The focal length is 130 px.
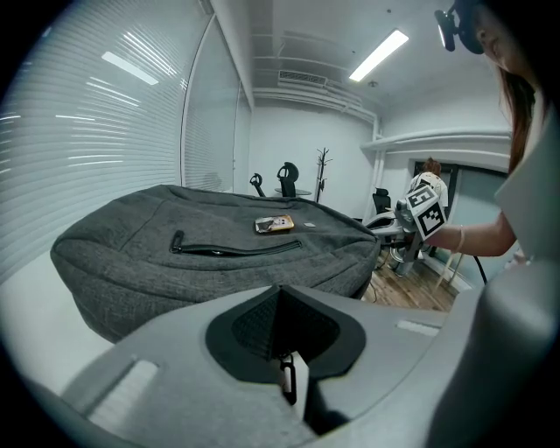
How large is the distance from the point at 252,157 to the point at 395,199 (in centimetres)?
336.6

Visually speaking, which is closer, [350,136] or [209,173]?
[209,173]

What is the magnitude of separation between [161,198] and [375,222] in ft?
1.53

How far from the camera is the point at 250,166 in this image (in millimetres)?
2810

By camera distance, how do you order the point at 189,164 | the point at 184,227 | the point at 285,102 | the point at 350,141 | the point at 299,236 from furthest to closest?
1. the point at 350,141
2. the point at 285,102
3. the point at 189,164
4. the point at 299,236
5. the point at 184,227

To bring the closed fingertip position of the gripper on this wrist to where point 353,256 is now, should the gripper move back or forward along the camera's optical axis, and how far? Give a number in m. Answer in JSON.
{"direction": "forward", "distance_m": 0.055}

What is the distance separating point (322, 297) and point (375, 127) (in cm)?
398.7

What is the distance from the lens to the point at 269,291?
0.311 feet

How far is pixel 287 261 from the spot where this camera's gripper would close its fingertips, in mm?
45

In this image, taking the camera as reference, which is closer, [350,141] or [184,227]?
[184,227]

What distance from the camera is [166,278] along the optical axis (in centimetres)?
7.5

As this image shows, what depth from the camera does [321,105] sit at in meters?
2.28

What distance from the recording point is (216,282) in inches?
3.79

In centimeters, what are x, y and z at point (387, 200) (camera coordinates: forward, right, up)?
(227.7, 225.7, 44.1)

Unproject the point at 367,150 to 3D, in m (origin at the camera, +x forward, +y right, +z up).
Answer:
(2.811, 2.302, 1.876)

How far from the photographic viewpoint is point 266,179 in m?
2.95

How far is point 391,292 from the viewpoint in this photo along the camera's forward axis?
122.7cm

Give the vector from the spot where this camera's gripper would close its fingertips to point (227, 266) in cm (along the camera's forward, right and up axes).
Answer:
(1.2, -5.9, 0.9)

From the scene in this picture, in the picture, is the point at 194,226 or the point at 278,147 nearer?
the point at 194,226

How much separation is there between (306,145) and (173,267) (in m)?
3.31

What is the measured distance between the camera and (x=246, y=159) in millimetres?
2477

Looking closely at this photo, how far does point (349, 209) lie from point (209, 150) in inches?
134.83

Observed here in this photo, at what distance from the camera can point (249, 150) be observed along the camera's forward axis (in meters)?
2.69

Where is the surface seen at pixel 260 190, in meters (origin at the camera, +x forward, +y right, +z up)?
(1.737, -0.246, 0.426)

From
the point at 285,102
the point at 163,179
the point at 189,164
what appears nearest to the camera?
the point at 163,179

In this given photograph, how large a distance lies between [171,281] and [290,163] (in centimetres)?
116.6

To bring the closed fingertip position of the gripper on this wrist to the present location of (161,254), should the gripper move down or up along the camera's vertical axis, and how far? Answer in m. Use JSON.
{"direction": "up", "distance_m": 0.023}
